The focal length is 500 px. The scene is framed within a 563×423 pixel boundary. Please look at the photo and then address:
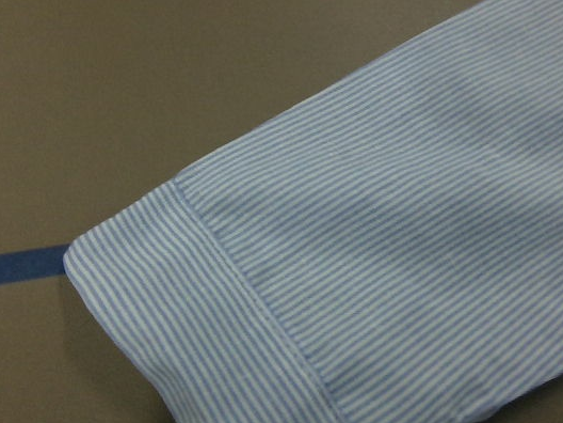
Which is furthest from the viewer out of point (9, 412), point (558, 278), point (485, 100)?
point (485, 100)

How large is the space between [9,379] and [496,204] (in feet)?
0.556

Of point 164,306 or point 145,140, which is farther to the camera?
point 145,140

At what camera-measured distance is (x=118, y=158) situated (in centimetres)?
17.2

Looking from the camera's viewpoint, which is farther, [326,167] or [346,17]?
[346,17]

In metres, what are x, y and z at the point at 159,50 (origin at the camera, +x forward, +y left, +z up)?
(0.187, 0.046, 0.061)

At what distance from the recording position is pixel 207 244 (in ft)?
0.525

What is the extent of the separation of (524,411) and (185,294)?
11.5cm

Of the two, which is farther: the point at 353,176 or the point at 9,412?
the point at 353,176

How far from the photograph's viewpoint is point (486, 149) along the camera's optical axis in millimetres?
187

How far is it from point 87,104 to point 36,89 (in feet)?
0.063

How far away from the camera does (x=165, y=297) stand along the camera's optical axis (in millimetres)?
150

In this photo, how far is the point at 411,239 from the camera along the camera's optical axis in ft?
0.557

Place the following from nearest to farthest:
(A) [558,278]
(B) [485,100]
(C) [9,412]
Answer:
(C) [9,412]
(A) [558,278]
(B) [485,100]

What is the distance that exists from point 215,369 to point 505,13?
0.185 metres

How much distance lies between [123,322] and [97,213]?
41mm

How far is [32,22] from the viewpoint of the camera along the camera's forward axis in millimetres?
185

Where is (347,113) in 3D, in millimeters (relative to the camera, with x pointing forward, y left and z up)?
(185, -25, 37)

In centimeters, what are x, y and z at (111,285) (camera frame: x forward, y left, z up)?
(15.0, 5.1, -2.2)

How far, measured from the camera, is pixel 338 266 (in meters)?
0.162

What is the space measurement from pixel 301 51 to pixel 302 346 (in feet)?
0.366

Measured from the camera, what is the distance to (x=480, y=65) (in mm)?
198

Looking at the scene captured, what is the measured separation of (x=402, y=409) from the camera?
146 millimetres
